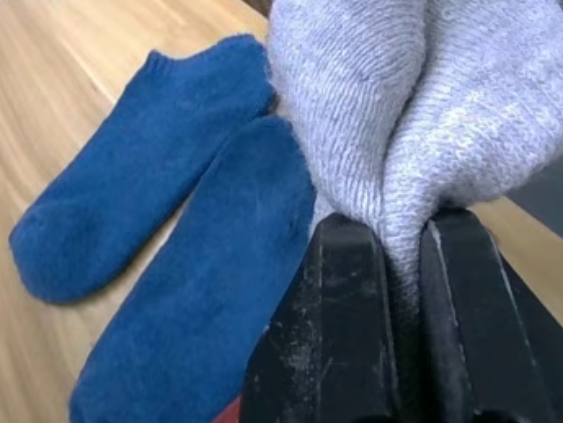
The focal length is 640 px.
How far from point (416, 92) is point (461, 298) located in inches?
1.43

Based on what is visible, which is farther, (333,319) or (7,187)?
(7,187)

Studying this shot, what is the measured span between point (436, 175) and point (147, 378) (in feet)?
0.740

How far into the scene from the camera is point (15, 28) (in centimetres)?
48.6

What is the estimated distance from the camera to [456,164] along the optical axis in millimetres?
87

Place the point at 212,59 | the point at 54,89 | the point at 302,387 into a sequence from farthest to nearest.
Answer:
the point at 54,89 > the point at 212,59 > the point at 302,387

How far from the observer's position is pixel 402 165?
88mm

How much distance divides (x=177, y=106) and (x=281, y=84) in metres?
0.276

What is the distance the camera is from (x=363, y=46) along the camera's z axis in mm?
89

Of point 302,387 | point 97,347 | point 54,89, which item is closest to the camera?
point 302,387

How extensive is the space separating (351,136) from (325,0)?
0.021 meters

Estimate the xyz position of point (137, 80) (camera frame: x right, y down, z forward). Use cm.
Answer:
(-8.6, -7.9, 38.6)

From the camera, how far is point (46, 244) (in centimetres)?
33.8

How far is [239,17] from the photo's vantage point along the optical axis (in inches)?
15.31

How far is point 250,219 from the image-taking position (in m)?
0.308

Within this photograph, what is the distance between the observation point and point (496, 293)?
2.76 inches

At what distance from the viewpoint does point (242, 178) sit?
0.319 metres

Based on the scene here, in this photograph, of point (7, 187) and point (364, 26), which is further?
point (7, 187)

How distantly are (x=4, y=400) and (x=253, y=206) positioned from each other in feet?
0.502

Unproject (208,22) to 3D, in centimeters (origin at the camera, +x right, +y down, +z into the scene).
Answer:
(-4.6, -12.0, 39.8)

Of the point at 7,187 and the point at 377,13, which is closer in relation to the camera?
the point at 377,13

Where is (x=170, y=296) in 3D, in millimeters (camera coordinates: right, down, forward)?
(-51, 39, 306)

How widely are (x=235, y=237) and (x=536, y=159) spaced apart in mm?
226
